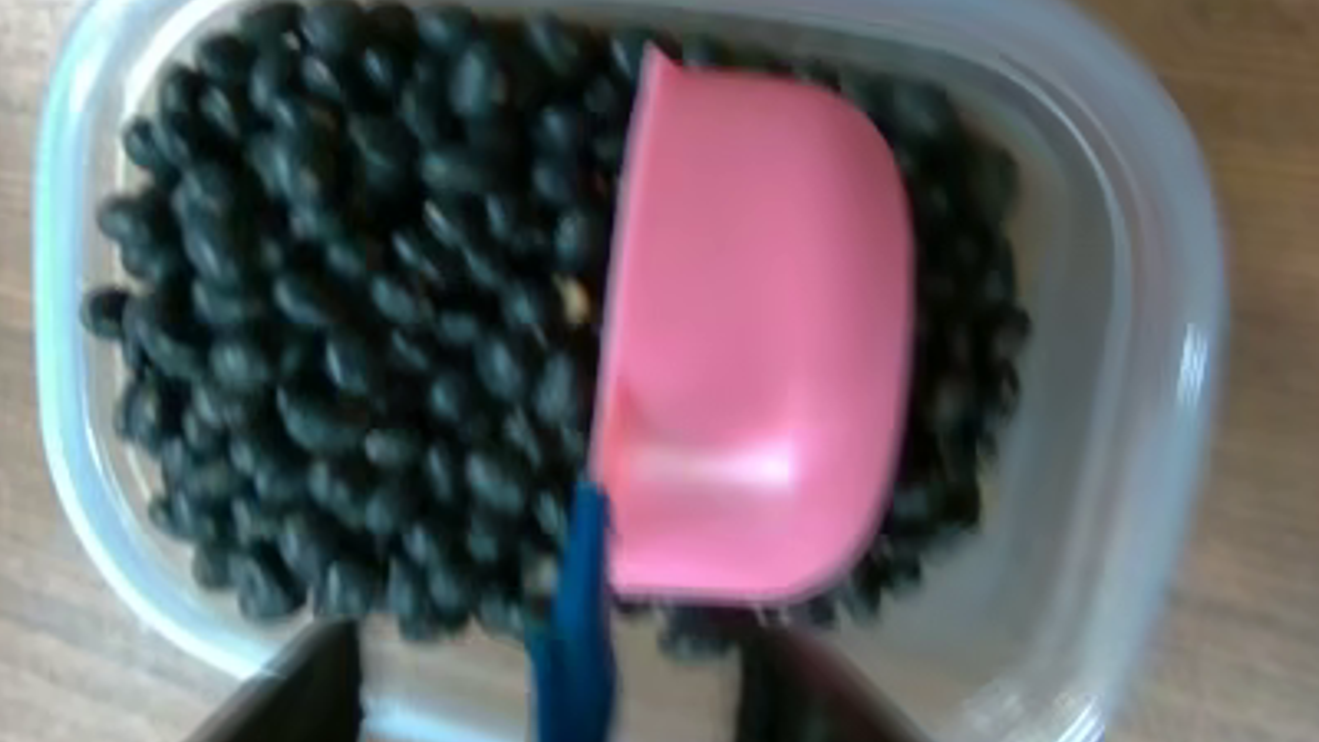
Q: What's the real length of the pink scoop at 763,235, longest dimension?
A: About 66 millimetres.
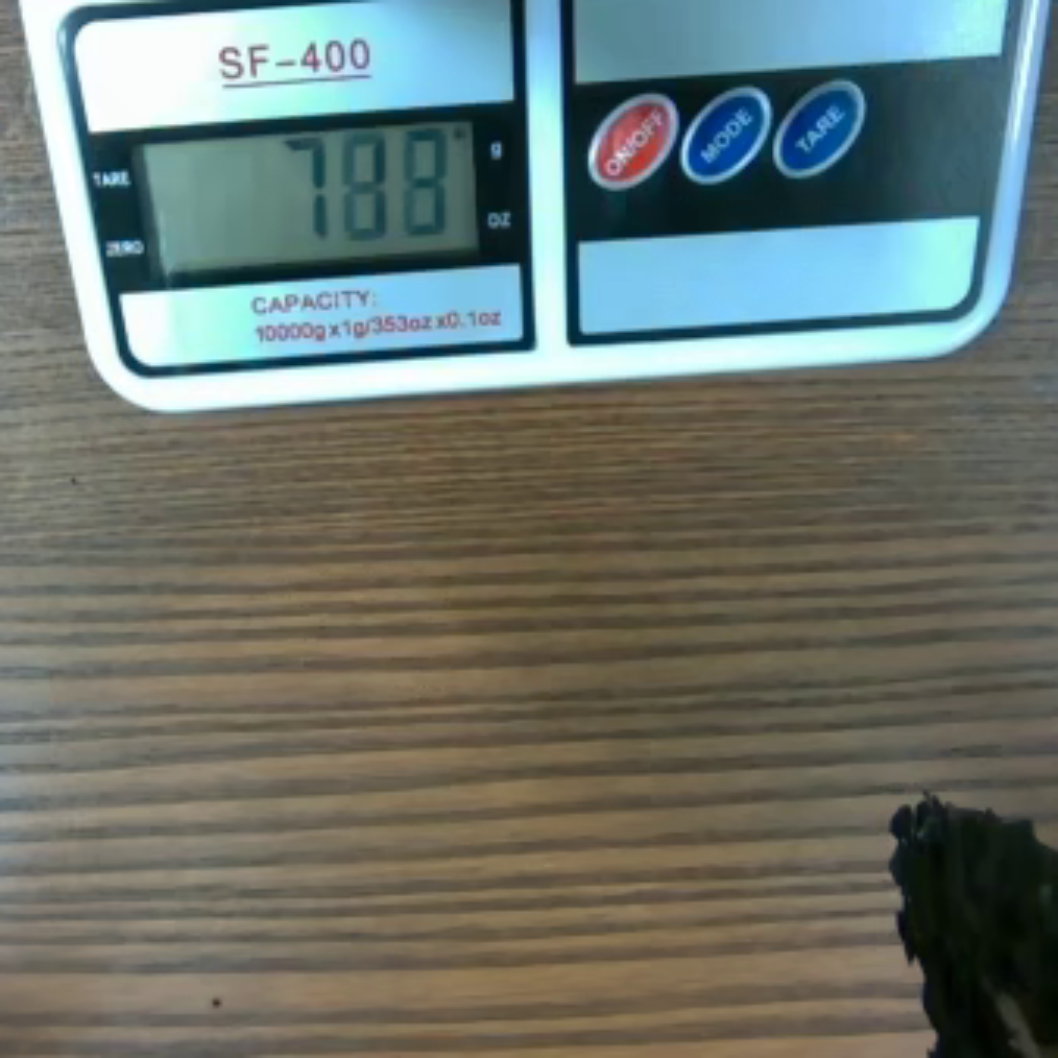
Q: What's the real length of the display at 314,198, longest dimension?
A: About 50 millimetres.
